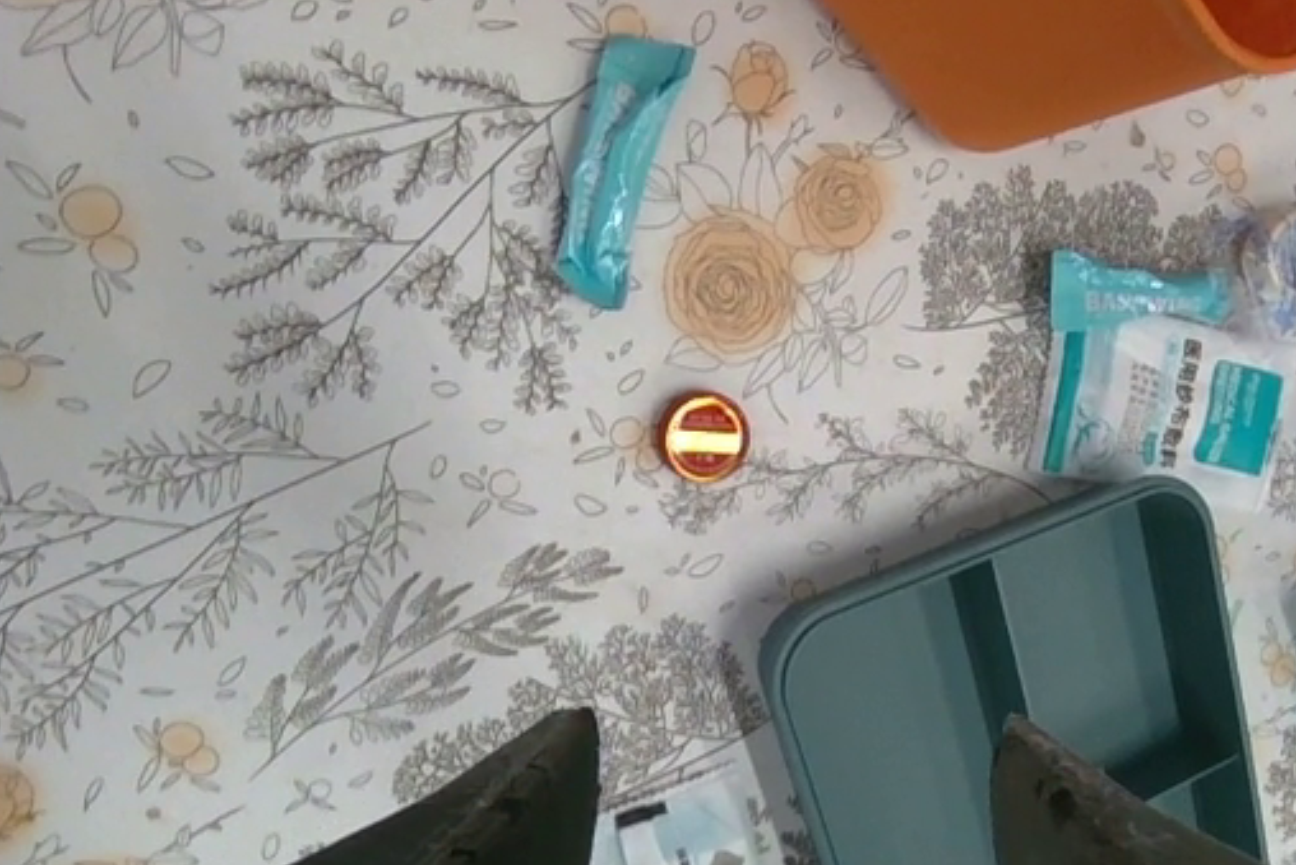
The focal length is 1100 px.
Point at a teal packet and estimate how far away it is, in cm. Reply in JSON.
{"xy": [644, 67], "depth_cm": 28.8}
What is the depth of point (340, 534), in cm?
28.8
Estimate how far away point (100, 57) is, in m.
0.251
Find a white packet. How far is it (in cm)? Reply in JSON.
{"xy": [1162, 404], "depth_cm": 36.9}
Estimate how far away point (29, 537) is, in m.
0.263
